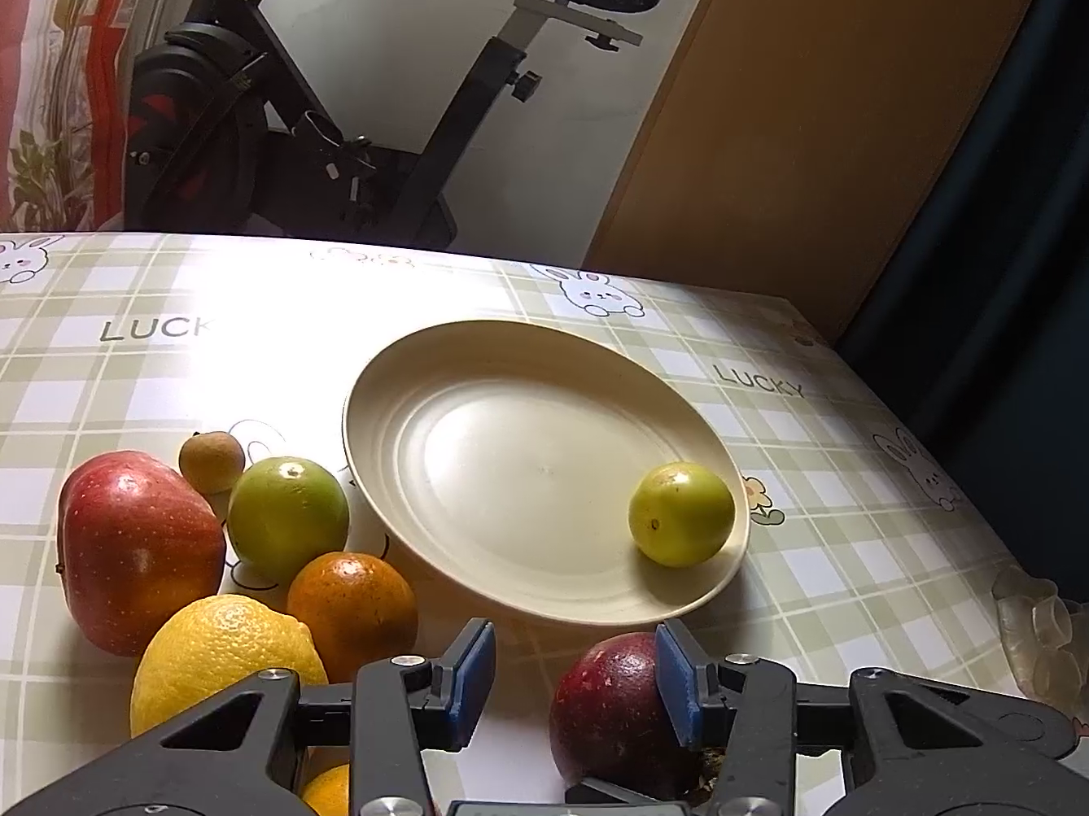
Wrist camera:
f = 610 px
Operator: If a fog effect that thickens with distance were added to this image, which of the red apple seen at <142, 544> or the green fruit seen at <680, 511> would look more washed out?
Robot: The green fruit
Operator: With one ping from a sonar on the camera, would it pick up the echo off the red apple before the one off the green fruit seen at <680, 511>?
Robot: Yes
Operator: If the arm must approach the green fruit seen at <680, 511> from the side without crossing over the red apple in the image, should it come from the left or right?
Robot: Right
Operator: The cream plate seen at <499, 445> is smaller than the green fruit seen at <680, 511> in real life: false or true?
Robot: False
Operator: Does the cream plate seen at <499, 445> need a smaller clear spot on the shelf than the green fruit seen at <680, 511> before the robot sets it down?
Robot: No
Operator: Picture this frame reflected across its vertical center line. On which side of the green fruit seen at <680, 511>, right or left, does the red apple land?
Robot: Right
